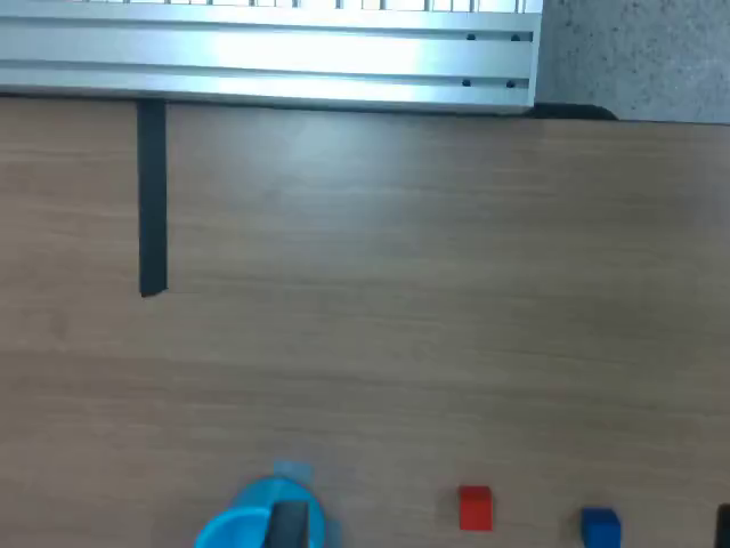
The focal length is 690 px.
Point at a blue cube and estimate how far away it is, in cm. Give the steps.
Pixel: (599, 522)
Edges: (581, 528), (619, 528)
Size in the image = 619 − 581 = 38 px
Physical size ≈ 2.9 cm
Distance = focal length × physical size / size in the image = 690 × 2.9 / 38 = 52.7 cm
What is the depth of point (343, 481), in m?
0.586
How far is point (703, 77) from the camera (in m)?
1.308
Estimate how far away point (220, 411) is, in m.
0.588
